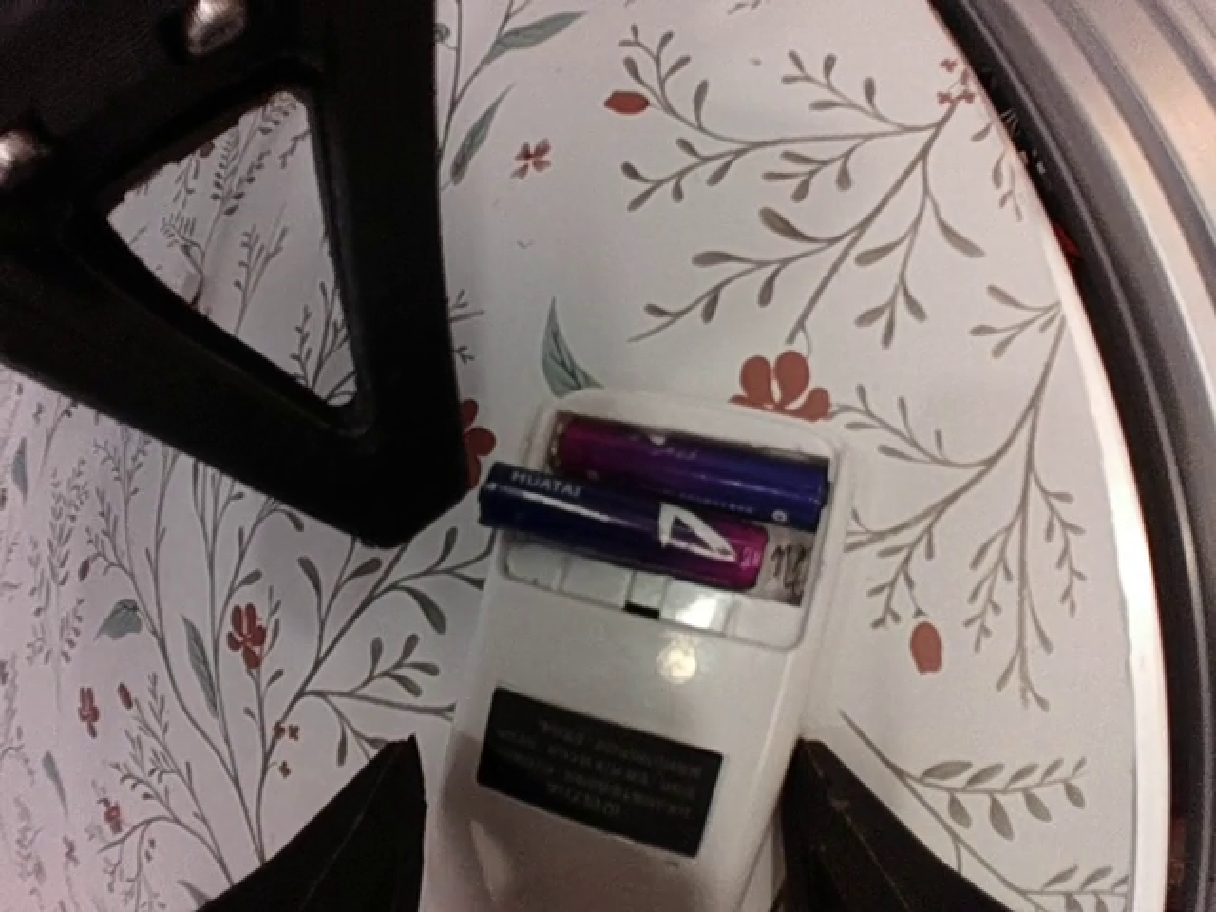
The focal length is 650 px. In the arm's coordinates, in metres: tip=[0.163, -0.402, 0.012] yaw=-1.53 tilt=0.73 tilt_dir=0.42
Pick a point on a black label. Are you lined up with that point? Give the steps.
Black label: pixel (610, 778)
Spot straight below the gripper: (604, 775)
Offset right in the image: about 0.003 m
Offset up in the image: about 0.002 m
Image right, in the arm's axes = (cos(yaw), sin(yaw)) = (cos(-1.53), sin(-1.53)) = (0.041, -0.999)
Image up, in the arm's axes = (-sin(yaw), cos(yaw)) = (0.999, 0.041)
Move = offset right * image right + offset up * image up = 0.003 * (0.041, -0.999) + 0.002 * (0.999, 0.041) = (0.002, -0.003) m
Target = tip + move = (0.163, -0.402) + (0.002, -0.003) = (0.165, -0.405) m
Length of the move = sqrt(0.002^2 + (-0.003)^2) = 0.004 m
Lined up (within 0.02 m)? 0.004 < 0.02, so yes
